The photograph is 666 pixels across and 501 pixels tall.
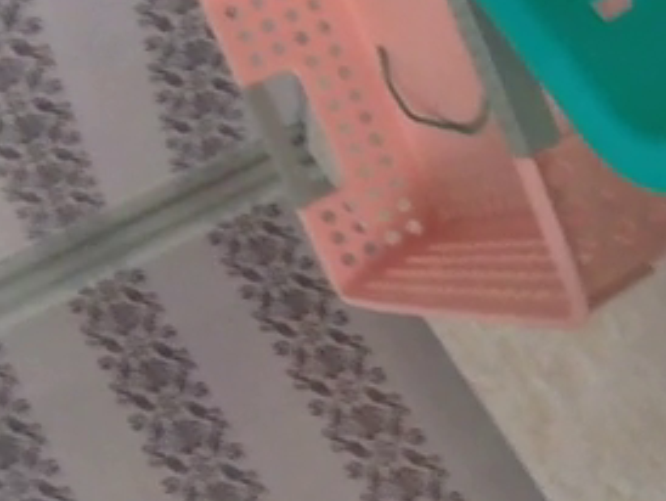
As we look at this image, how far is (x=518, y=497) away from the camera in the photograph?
0.742 m

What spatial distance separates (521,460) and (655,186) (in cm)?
49.6

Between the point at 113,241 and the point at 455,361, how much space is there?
0.309 m

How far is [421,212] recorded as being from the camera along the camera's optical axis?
609mm

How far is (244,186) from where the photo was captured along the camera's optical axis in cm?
84.6

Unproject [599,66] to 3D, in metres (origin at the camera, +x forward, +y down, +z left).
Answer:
(0.235, -0.043, -0.063)

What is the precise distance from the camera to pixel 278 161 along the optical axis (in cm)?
58.7

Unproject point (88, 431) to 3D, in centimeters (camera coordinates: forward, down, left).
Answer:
(75.5, 14.6, 19.8)

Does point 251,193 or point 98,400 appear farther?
point 251,193

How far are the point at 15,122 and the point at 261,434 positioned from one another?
0.302 metres

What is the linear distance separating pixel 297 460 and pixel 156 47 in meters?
0.331

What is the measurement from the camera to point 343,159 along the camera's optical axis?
23.29 inches

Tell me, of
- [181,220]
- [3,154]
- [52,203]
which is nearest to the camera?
[3,154]

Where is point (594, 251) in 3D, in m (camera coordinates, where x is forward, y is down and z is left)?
(0.331, 0.001, -0.088)

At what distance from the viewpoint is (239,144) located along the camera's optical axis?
0.838 m

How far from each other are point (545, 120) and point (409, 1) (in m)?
0.229

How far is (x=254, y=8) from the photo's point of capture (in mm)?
557

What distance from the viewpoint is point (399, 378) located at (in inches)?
30.97

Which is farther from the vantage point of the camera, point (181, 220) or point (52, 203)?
point (181, 220)

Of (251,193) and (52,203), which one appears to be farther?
(251,193)

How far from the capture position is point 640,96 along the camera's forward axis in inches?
9.02

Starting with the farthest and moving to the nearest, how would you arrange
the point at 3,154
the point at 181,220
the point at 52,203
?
the point at 181,220, the point at 52,203, the point at 3,154

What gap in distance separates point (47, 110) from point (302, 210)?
0.712 ft
